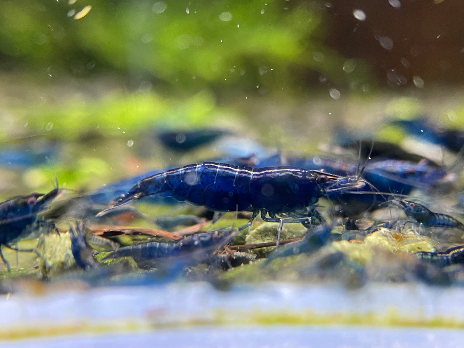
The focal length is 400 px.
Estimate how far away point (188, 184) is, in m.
0.039
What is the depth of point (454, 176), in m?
0.043
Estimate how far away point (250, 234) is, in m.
0.035
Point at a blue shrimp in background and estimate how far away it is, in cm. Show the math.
Location: (175, 250)
Edges: (102, 260), (233, 236)
Size in the image = √((233 − 102)² + (260 − 236)²) = 133 px
Real size ≈ 1.0 cm
Distance from the camera = focal length × real size / size in the image = 400 × 1.0 / 133 = 3.0 cm
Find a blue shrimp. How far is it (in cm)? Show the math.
Location: (245, 189)
Edges: (100, 212), (368, 184)
Size in the image = √((368 − 100)² + (212 − 184)²) = 269 px
Real size ≈ 2.5 cm
Distance from the camera = focal length × real size / size in the image = 400 × 2.5 / 269 = 3.7 cm
